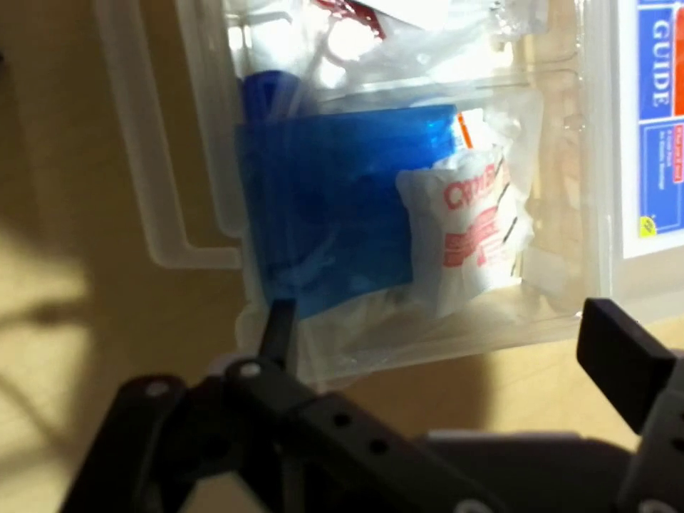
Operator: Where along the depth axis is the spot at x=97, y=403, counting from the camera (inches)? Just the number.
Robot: 11.1
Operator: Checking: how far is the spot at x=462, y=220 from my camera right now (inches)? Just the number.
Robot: 8.7
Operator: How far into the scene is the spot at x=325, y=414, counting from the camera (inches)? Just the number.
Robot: 3.7
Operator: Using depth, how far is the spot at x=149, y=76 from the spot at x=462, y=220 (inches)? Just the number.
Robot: 5.8
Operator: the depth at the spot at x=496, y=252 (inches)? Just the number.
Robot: 10.2
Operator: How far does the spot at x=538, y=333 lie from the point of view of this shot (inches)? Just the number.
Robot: 10.0
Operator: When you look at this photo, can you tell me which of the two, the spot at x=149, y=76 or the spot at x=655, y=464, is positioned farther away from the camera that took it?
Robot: spot at x=149, y=76
